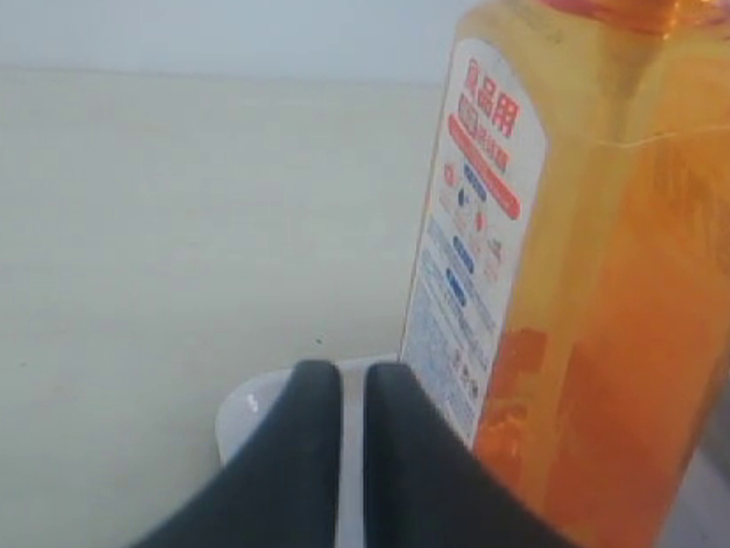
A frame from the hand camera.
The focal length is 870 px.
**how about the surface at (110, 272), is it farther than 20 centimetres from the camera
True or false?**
True

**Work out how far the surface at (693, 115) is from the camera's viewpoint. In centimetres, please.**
About 20.9 centimetres

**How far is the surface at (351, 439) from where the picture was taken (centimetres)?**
About 11.4 centimetres

